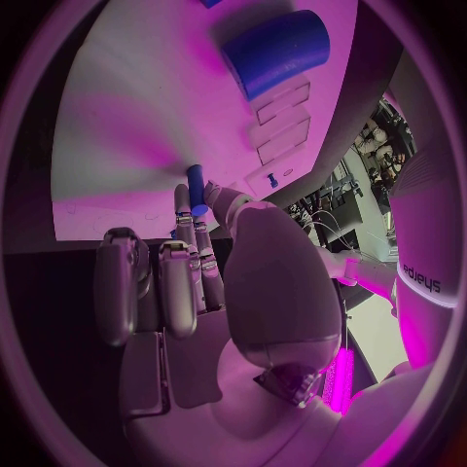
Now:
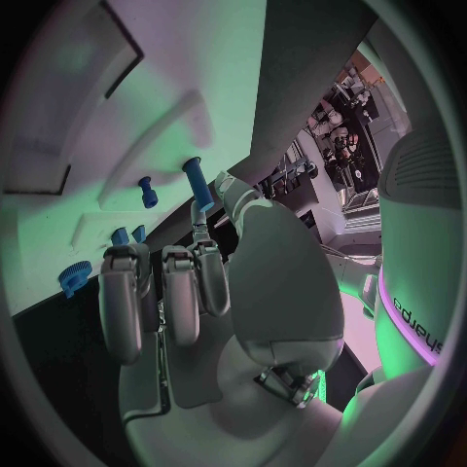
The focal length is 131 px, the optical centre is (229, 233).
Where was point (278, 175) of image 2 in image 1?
[324, 191]
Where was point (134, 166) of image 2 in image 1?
[272, 166]
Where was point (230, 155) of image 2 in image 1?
[302, 169]
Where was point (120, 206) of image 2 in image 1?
[251, 183]
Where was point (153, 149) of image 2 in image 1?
[282, 161]
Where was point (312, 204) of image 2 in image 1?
[356, 224]
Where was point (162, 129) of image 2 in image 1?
[289, 154]
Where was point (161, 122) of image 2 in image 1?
[290, 151]
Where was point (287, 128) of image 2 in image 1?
[335, 154]
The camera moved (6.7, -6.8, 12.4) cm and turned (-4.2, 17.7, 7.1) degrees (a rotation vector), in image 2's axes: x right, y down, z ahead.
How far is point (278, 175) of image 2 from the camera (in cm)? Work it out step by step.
Match in image 1: (324, 191)
Lens distortion: too large to triangulate
Estimated depth ≈ 131.8 cm
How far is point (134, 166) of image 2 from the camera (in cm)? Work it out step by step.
Match in image 1: (272, 166)
Lens distortion: too large to triangulate
Estimated depth ≈ 7.7 cm
